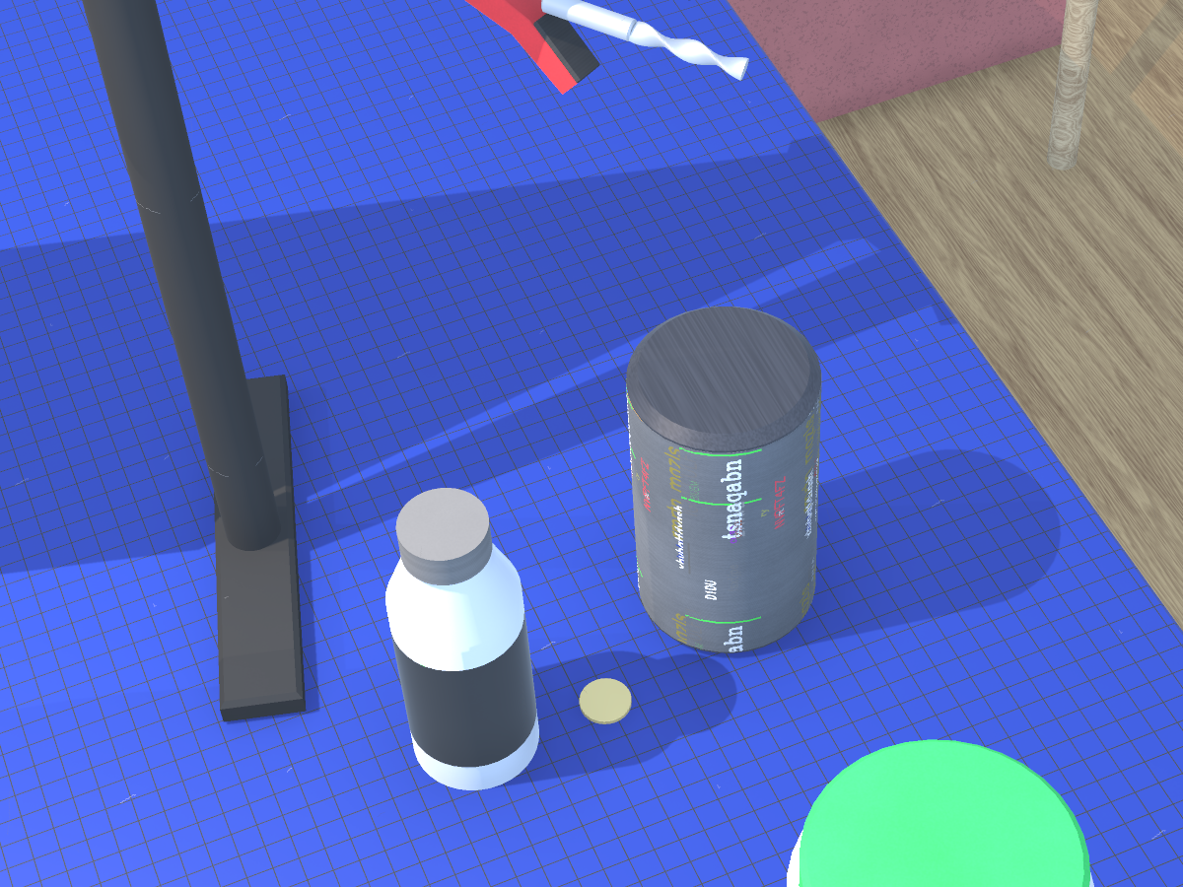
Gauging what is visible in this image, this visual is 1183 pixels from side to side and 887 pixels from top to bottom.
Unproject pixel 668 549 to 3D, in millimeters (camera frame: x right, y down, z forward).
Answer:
(27, 37, 844)

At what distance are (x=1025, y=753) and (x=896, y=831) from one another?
0.19 metres

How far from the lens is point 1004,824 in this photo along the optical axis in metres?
0.67

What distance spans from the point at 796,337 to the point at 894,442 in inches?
5.55

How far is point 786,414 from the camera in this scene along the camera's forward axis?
0.80 m

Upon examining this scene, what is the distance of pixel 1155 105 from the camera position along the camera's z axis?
233.8cm

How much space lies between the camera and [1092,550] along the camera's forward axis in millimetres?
906

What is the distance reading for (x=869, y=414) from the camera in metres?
0.95

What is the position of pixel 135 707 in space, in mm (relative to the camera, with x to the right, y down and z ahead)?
(-167, 97, 882)

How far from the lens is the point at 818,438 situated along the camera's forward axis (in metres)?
0.83

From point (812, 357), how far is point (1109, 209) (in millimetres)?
1503

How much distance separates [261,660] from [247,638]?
0.039 feet

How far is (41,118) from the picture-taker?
1.10 metres

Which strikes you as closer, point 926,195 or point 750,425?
point 750,425

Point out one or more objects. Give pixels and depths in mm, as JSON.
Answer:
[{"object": "can", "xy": [725, 476], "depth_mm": 802}, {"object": "coin", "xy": [605, 701], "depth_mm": 870}]

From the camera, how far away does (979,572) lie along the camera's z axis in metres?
0.90

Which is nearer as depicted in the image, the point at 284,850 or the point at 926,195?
the point at 284,850

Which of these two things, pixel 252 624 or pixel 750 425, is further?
pixel 252 624
